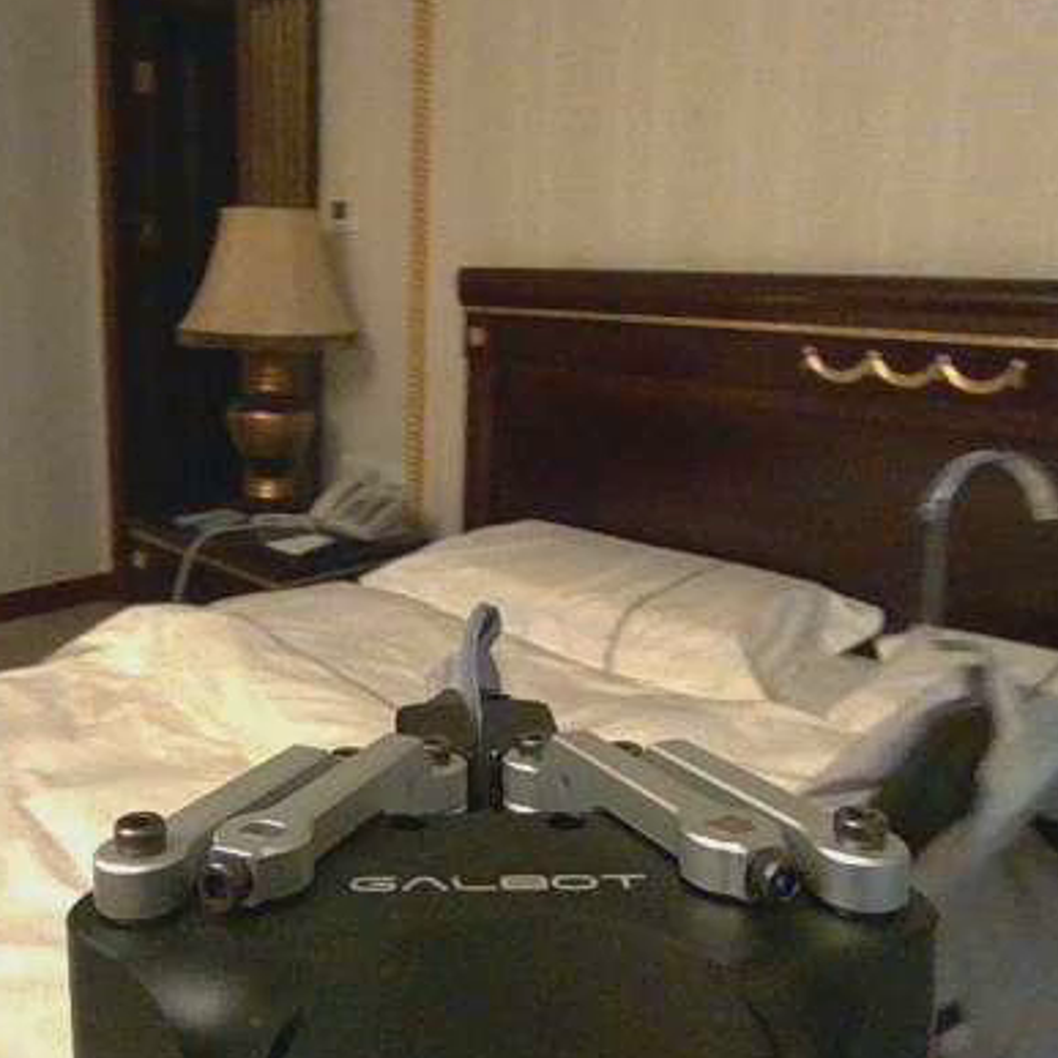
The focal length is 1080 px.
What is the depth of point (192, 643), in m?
1.59
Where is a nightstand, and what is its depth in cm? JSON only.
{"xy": [269, 561], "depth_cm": 226.8}
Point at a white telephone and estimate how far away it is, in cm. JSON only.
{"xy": [362, 507], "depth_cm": 247.2}
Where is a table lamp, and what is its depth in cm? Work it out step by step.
Pixel: (266, 291)
Endpoints: (236, 446), (299, 208)
Size in the image = √((299 − 236)² + (446 − 208)²) = 246 px
Actual size ≈ 59.3 cm
Depth = focal length × actual size / size in the image = 1080 × 59.3 / 246 = 260.3 cm
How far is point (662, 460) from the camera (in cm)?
209.5
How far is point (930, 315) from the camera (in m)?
1.68
